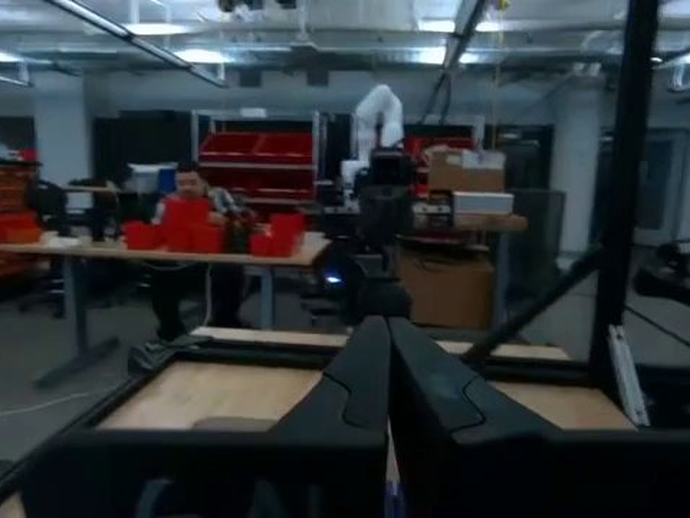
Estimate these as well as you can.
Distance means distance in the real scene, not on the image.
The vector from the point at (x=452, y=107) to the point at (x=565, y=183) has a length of 1.42 meters.
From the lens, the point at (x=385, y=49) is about 4.58 meters away.
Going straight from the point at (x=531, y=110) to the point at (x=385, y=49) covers 1.61 meters.
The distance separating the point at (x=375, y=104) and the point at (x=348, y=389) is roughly 2.35 meters.
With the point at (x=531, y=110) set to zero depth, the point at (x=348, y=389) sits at -4.69 meters.
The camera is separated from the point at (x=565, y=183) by 4.78 meters.
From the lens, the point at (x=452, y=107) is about 4.81 meters away.
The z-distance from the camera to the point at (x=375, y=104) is 2.29 meters.
